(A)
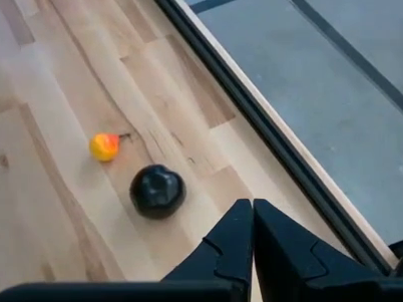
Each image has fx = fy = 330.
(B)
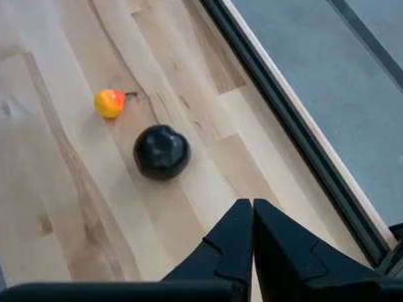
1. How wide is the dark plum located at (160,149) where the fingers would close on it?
2.2 inches.
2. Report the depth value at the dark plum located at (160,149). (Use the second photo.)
12.7 inches.
